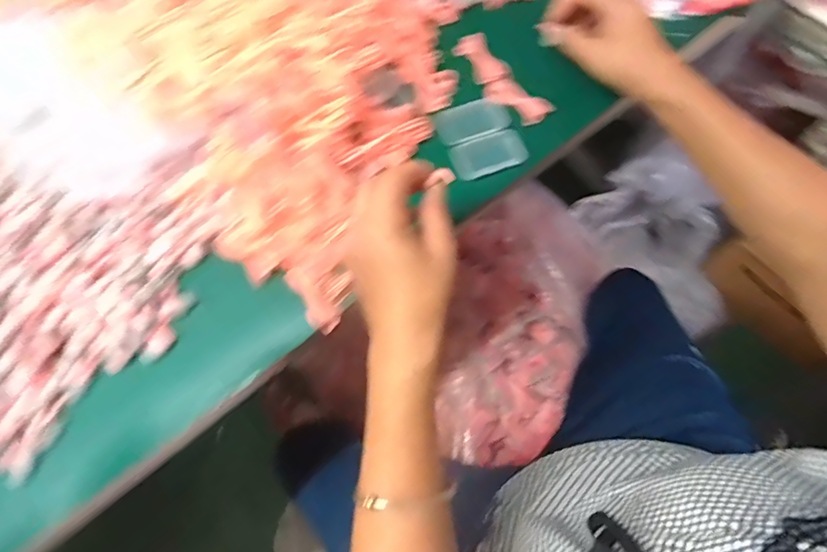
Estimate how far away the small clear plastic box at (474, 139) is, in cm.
44.8
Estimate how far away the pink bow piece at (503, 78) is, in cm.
47.1
